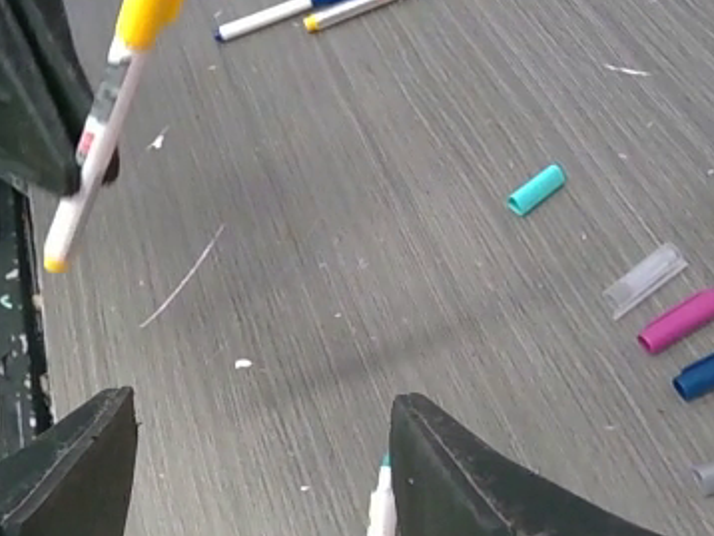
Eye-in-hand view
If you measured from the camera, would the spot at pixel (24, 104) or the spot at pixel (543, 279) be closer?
The spot at pixel (24, 104).
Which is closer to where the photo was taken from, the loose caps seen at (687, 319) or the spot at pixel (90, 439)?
The spot at pixel (90, 439).
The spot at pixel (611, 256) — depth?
403 mm.
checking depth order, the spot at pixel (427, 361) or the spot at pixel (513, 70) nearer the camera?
The spot at pixel (427, 361).
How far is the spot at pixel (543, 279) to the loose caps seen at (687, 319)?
69 mm.
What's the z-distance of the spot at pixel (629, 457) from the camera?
349 mm.
